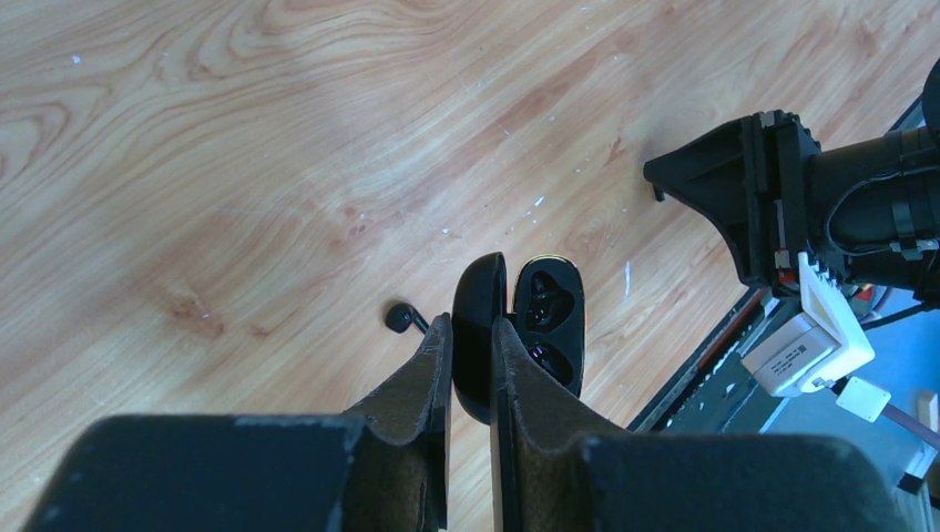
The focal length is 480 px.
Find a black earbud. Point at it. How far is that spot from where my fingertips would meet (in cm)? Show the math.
Where the fingertips would meet: pixel (474, 326), depth ≈ 14.9 cm
Black earbud: pixel (402, 315), depth ≈ 28.1 cm
Ahead = object depth − fingertip depth = 28.1 − 14.9 = 13.2 cm
Right of the fingertips ≈ -4.3 cm
Down from the fingertips ≈ 0.9 cm
Straight-line distance = √(ahead² + right² + down²) = √(13.2² + (-4.3)² + 0.9²) = 13.9 cm
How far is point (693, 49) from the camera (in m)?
0.366
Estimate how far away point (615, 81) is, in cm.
33.5
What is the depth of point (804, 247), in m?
0.247
